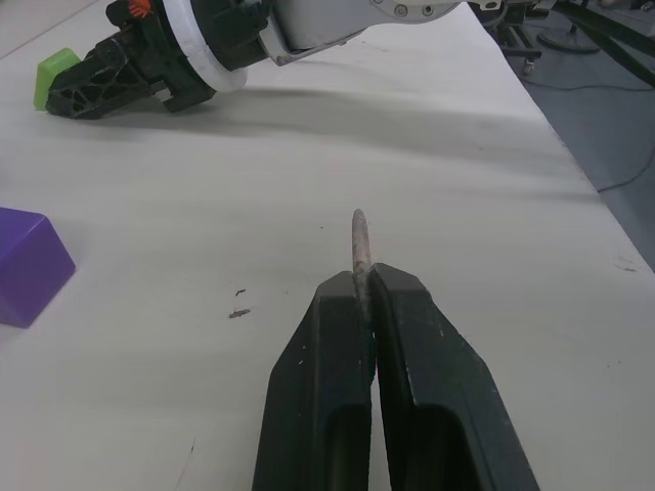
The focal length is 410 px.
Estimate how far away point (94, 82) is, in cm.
21.9
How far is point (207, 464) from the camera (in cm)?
10.9
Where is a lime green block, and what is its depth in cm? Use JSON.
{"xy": [64, 58], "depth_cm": 23.2}
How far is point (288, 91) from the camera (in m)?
0.275
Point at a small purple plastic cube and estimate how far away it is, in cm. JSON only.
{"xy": [37, 265], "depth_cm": 13.9}
